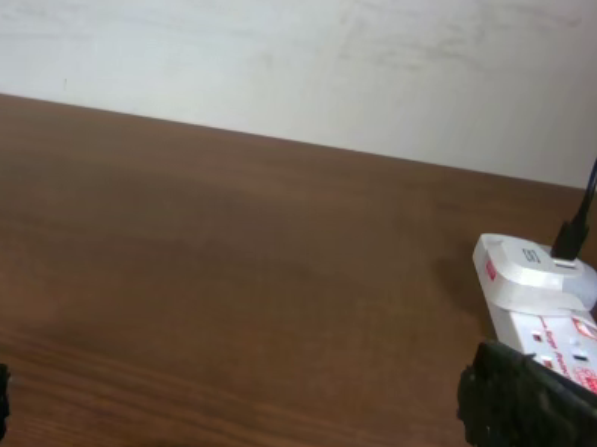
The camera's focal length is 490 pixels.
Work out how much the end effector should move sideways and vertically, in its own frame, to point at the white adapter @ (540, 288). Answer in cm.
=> Go 20.0 cm right and 13.0 cm down.
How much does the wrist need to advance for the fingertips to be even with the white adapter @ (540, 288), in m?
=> I'd say 0.197 m.
